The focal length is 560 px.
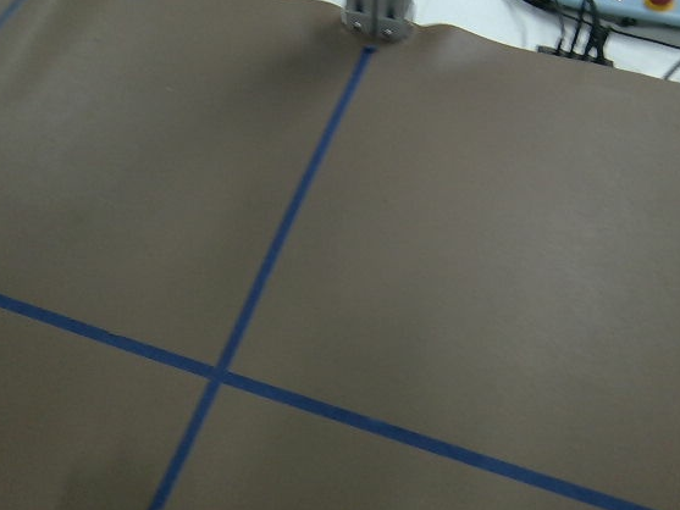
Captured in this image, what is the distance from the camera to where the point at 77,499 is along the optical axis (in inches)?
15.80

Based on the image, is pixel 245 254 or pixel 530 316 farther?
pixel 245 254

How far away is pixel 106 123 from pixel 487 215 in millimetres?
367

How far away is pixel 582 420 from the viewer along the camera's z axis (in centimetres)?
40.0

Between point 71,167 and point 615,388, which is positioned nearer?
point 615,388

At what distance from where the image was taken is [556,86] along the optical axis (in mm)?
534

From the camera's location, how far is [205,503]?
394 mm

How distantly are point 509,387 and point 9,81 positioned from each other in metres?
0.56

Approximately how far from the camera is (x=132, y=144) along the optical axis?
53.5 centimetres

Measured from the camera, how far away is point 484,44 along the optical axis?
1.845 ft

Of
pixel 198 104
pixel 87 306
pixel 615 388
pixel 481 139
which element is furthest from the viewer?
pixel 198 104

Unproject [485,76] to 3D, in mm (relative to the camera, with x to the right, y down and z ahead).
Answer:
(141, -173, 545)

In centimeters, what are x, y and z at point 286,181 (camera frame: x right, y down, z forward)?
(-4.8, -6.6, 50.6)

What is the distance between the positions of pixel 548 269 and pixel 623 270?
6.0 centimetres

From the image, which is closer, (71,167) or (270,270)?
(270,270)

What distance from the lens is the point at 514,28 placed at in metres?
0.71

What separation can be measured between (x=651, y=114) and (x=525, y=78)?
4.69 inches

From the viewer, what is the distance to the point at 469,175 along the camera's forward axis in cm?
49.7

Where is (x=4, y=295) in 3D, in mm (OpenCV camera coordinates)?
(-277, 34, 475)

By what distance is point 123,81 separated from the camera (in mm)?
570

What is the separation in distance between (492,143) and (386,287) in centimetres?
17.2

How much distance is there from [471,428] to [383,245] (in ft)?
0.53

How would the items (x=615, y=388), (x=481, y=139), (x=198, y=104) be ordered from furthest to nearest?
(x=198, y=104), (x=481, y=139), (x=615, y=388)
